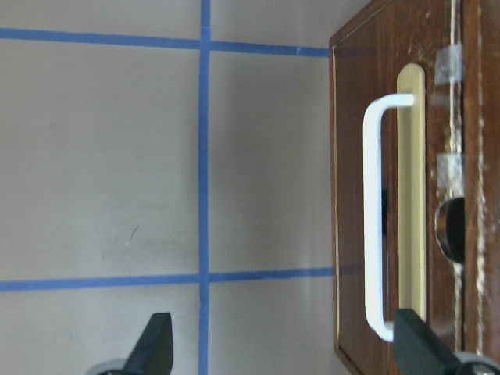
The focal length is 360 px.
delta to the white bent handle at x=372, y=121 (gripper frame): 6.9 cm to the right; 9.3 cm up; 9.8 cm forward
